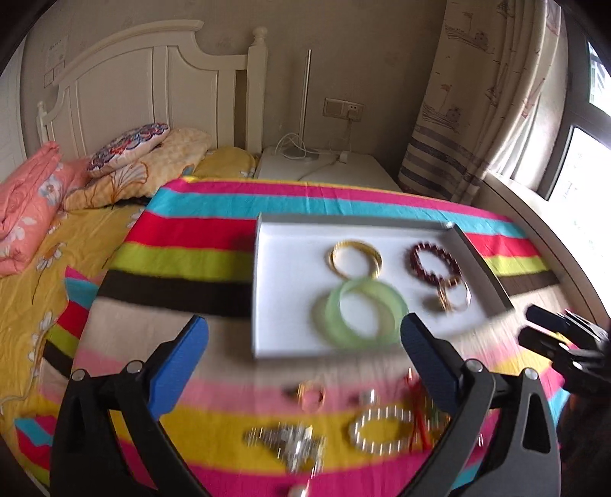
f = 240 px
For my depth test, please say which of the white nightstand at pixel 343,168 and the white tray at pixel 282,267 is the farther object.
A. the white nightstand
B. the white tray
A. the white nightstand
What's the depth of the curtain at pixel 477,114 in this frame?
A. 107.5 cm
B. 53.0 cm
B. 53.0 cm
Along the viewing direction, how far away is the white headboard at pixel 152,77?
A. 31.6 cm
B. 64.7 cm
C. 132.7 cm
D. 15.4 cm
B. 64.7 cm
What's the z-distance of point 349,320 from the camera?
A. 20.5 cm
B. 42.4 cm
A. 20.5 cm
